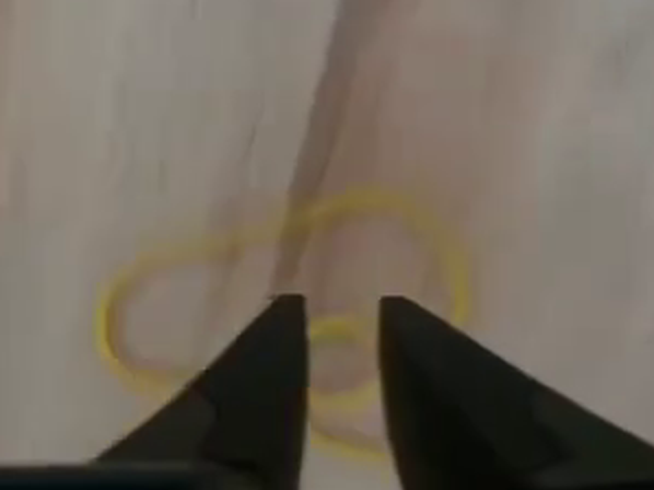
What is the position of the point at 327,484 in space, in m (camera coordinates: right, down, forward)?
(0.000, 0.052, 0.157)

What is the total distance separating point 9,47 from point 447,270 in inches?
4.11

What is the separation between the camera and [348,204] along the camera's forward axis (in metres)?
0.150

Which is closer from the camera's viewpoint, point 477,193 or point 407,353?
point 407,353

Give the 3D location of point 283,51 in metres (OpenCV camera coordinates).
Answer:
(-0.009, -0.040, 0.146)

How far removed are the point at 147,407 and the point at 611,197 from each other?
0.108 m

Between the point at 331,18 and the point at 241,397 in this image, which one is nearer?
the point at 241,397

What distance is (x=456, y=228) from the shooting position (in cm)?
15.0

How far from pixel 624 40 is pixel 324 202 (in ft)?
0.228

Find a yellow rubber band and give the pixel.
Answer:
[123, 302]

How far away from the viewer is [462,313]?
0.153 meters

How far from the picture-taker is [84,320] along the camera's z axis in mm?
152

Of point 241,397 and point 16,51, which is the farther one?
point 16,51

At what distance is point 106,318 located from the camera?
0.152 metres

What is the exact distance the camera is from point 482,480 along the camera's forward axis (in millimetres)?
67

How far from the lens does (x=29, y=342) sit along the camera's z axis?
6.01 inches

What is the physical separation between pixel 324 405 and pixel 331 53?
0.245 ft

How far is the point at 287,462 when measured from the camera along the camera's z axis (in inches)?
3.09
